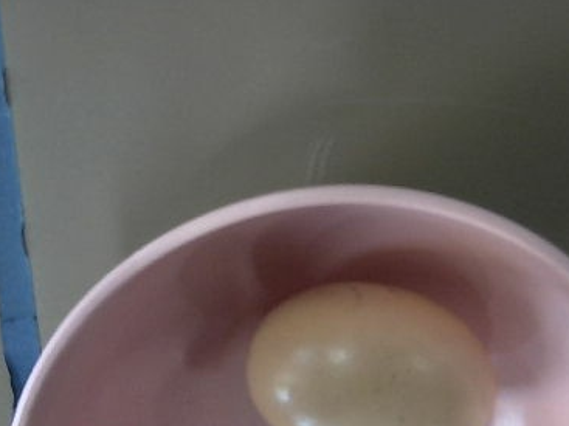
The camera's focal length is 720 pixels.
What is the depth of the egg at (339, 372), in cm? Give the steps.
True size ≈ 5.7 cm
Edge pixels: (249, 357), (494, 398)
Size in the image = √((494 - 249)² + (398 - 357)²) = 248 px
Depth = focal length · true size / size in the image = 720 · 5.7 / 248 = 16.5 cm
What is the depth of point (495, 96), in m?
0.179
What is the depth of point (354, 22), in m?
0.176
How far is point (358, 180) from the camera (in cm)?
18.2
